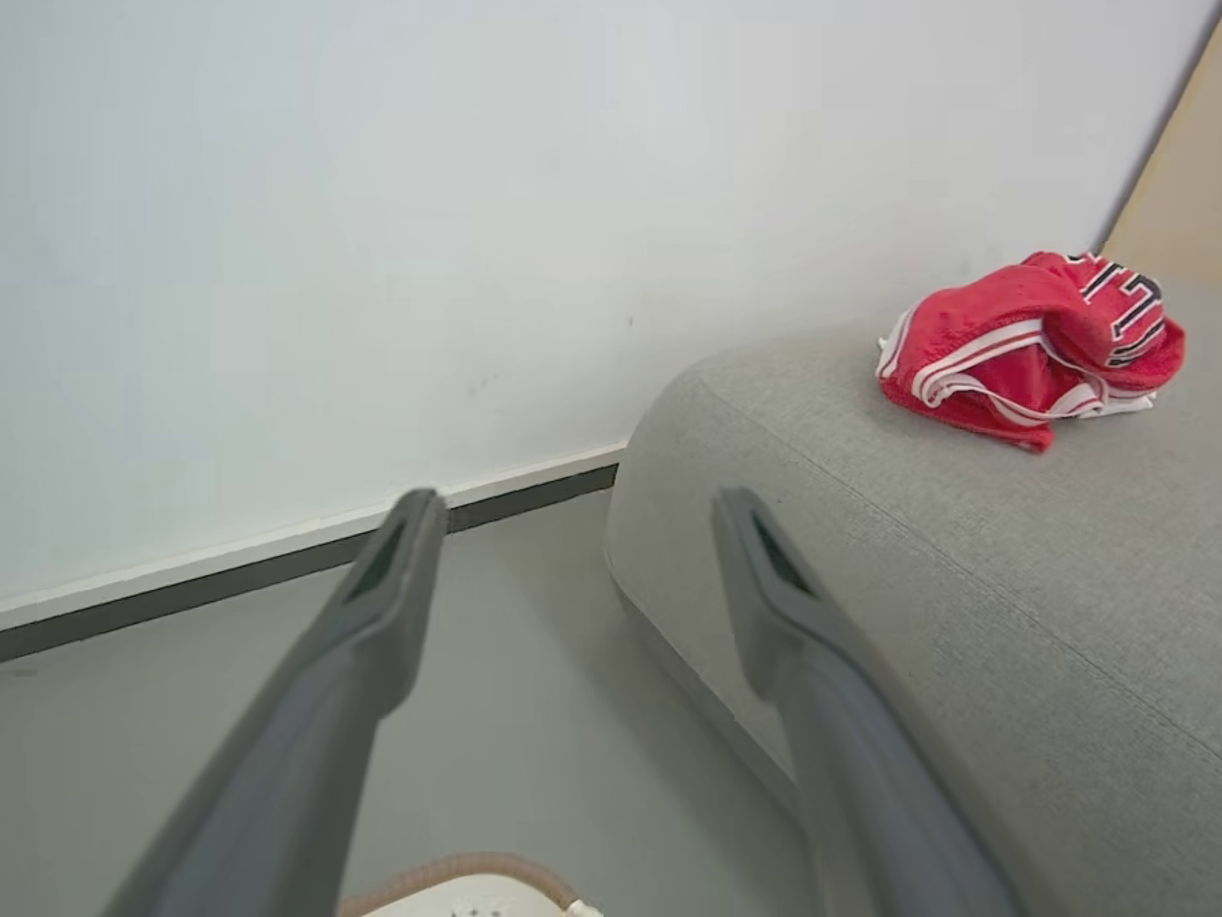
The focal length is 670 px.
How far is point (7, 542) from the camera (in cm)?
56.7
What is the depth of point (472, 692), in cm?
65.4
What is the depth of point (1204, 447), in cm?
46.3
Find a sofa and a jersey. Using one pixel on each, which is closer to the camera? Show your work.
Sofa: pixel (1049, 645), depth ≈ 35.9 cm
Jersey: pixel (1030, 350), depth ≈ 43.0 cm
Depths: 35.9 < 43.0
Closer to the camera: sofa
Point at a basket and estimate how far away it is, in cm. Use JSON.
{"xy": [429, 875], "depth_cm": 38.1}
